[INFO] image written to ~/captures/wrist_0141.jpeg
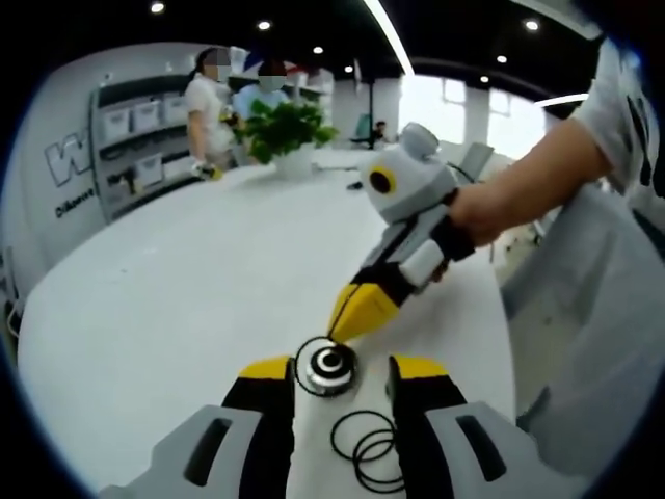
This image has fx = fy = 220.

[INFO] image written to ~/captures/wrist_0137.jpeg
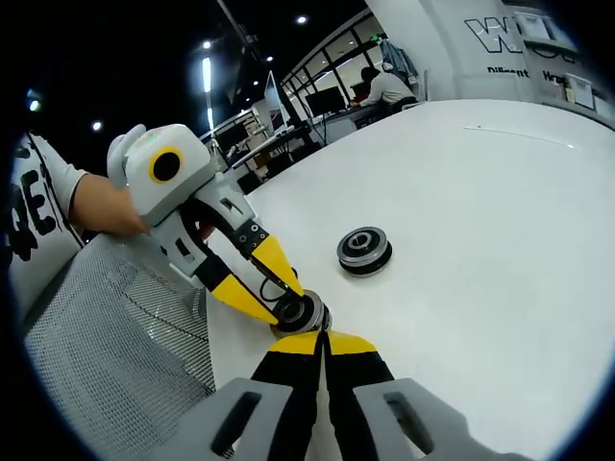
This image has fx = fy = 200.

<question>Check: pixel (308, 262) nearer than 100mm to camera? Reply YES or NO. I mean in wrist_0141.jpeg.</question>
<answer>NO</answer>
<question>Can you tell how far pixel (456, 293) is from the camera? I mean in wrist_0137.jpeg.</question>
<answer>From the lens, pixel (456, 293) is about 103mm away.</answer>
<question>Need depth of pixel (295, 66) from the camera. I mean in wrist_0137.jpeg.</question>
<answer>Along the camera's viewing axis, pixel (295, 66) is 3471mm out.</answer>
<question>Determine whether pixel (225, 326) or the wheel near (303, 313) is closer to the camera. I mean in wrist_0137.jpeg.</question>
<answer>Between pixel (225, 326) and the wheel near (303, 313), the one closer to the camera is the wheel near (303, 313).</answer>
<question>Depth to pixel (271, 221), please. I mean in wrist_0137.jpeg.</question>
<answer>Looking through the camera, pixel (271, 221) is about 334mm away.</answer>
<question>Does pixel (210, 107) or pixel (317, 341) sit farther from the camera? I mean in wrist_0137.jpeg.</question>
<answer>Measured from the camera, the farther of pixel (210, 107) and pixel (317, 341) is pixel (210, 107).</answer>
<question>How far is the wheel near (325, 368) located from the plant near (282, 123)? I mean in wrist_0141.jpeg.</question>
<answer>As the crow flies, the wheel near (325, 368) to the plant near (282, 123) is 720mm.</answer>
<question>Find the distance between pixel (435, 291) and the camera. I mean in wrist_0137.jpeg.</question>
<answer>From the lens, pixel (435, 291) is about 113mm away.</answer>
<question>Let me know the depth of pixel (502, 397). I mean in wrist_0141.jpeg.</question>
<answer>The distance between the lens and pixel (502, 397) is 121mm.</answer>
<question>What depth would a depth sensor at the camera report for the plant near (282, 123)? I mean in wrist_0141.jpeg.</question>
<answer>From the lens, the plant near (282, 123) is about 618mm away.</answer>
